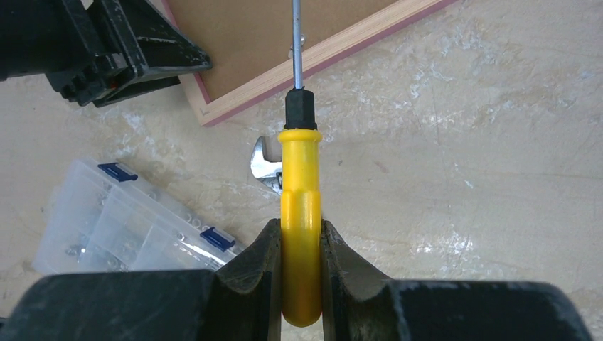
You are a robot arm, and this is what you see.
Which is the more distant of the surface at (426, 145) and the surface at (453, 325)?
The surface at (426, 145)
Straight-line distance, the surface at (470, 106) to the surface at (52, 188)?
Around 44.4 centimetres
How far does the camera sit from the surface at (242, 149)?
Around 29.7 centimetres
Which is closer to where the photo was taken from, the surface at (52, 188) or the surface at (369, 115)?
The surface at (369, 115)
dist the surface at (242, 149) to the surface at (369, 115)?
Around 12.3 centimetres
